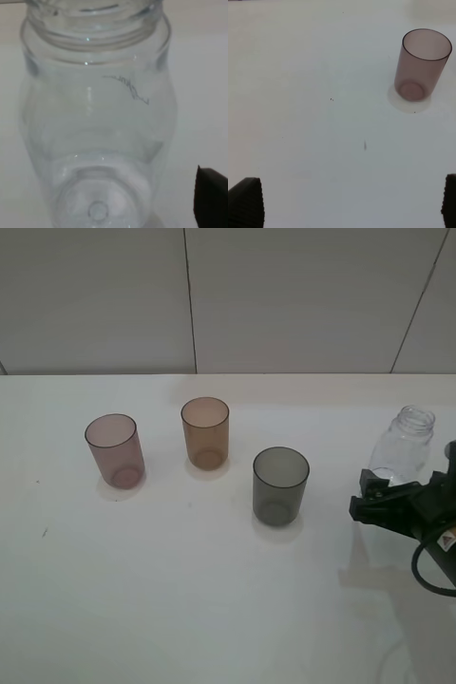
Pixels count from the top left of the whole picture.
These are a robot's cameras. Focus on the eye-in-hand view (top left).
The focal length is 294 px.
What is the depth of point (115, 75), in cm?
28.1
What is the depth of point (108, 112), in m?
0.250
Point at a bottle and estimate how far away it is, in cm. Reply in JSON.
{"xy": [94, 130], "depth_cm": 23.7}
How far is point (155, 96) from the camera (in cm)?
26.0
